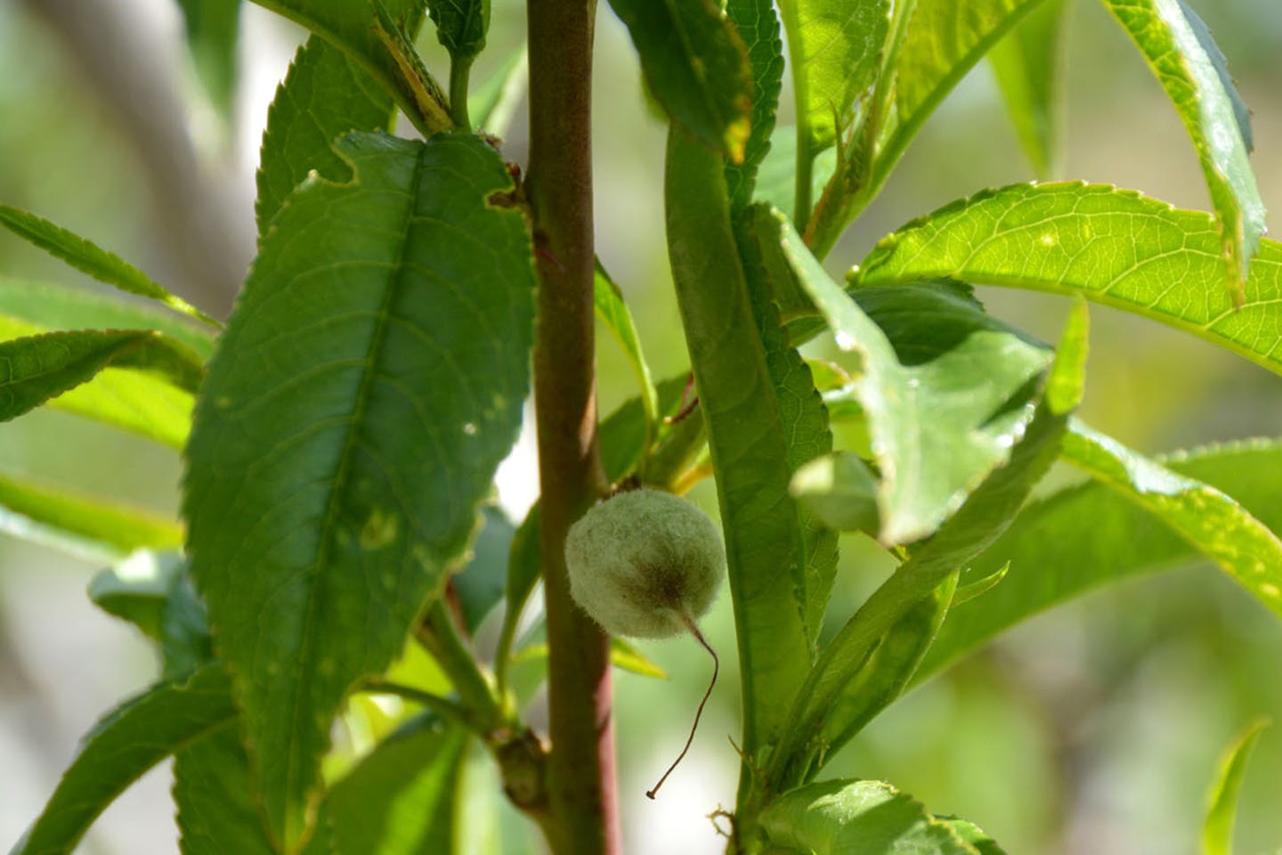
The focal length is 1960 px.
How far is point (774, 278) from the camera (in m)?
0.230
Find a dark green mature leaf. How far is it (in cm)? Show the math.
Location: (927, 388)
Edge pixels: (775, 216), (973, 489)
Span in the image = √((973 - 775)² + (489 - 216)²) = 337 px
Actual span ≈ 3.4 cm
Distance from the camera = focal length · actual span / span in the image = 1960 · 3.4 / 337 = 19.8 cm
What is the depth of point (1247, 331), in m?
0.248
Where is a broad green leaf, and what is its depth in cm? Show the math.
Location: (742, 436)
Edge pixels: (675, 128), (777, 733)
Span in the image = √((777 - 675)² + (733 - 128)²) = 614 px
Actual span ≈ 7.4 cm
Distance from the camera = focal length · actual span / span in the image = 1960 · 7.4 / 614 = 23.6 cm
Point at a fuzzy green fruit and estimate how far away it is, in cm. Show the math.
Location: (645, 563)
Edge pixels: (565, 563), (725, 565)
Span in the image = √((725 - 565)² + (565 - 563)²) = 160 px
Actual span ≈ 2.0 cm
Distance from the camera = focal length · actual span / span in the image = 1960 · 2.0 / 160 = 24.5 cm
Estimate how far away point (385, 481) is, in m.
0.203
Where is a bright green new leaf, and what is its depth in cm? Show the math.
Location: (315, 123)
Edge pixels: (259, 236), (352, 59)
Span in the image = √((352 - 259)² + (236 - 59)²) = 200 px
Actual span ≈ 2.7 cm
Distance from the camera = focal length · actual span / span in the image = 1960 · 2.7 / 200 = 26.5 cm
